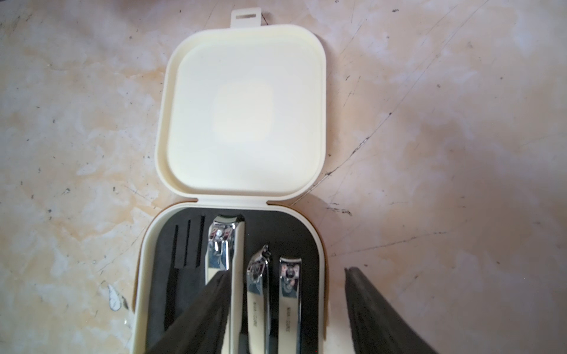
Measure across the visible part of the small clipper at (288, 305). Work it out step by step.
True span ≈ 1.1 cm
Edge pixels: (279, 305), (300, 305)
Apparent span = 300 - 279 = 21 px
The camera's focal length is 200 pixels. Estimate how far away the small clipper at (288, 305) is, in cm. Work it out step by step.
Distance = focal length · true span / apparent span = 200 · 1.1 / 21 = 10.5 cm
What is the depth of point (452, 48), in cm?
13.6
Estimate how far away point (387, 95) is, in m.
0.135
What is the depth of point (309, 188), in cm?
13.0
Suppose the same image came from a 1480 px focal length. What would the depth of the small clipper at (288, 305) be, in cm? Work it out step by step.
Distance = focal length · true span / apparent span = 1480 · 1.1 / 21 = 77.5 cm
